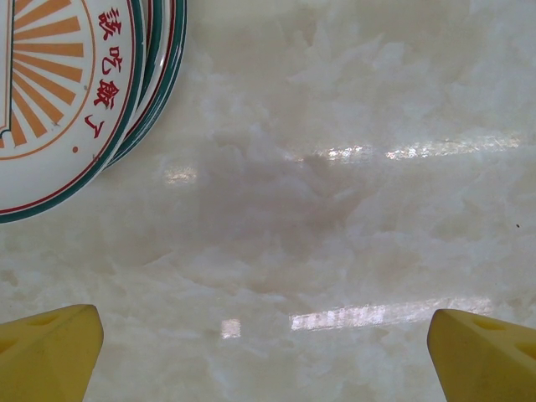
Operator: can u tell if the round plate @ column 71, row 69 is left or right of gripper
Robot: left
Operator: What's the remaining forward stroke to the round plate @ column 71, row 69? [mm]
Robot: ~108 mm
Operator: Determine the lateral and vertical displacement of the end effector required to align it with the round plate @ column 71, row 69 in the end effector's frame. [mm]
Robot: 98 mm to the left, then 61 mm up
